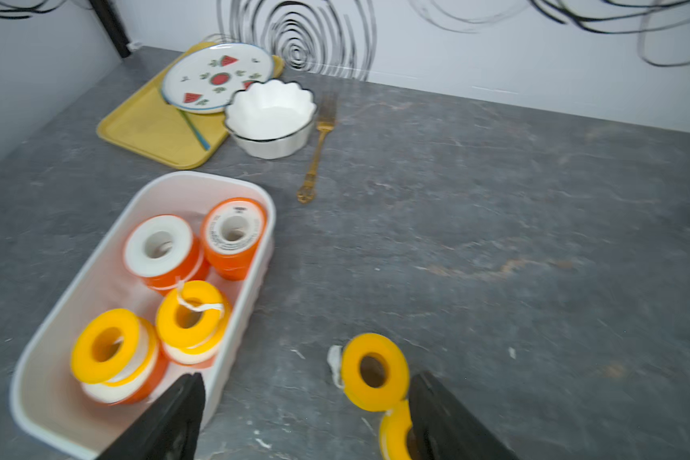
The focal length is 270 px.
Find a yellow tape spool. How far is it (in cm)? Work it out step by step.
Position in the image: (376, 384)
Edges: (341, 372), (408, 372)
Size in the image = 408 - 341 = 67 px
Real size ~ 5.9 cm
Depth = focal length * real size / size in the image = 270 * 5.9 / 67 = 23.8 cm
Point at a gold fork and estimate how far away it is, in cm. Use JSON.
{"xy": [326, 121], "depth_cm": 44.5}
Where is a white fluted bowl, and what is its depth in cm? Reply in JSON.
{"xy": [272, 111], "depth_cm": 45.6}
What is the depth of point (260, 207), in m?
0.295
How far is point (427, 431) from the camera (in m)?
0.083
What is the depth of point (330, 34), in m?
0.495
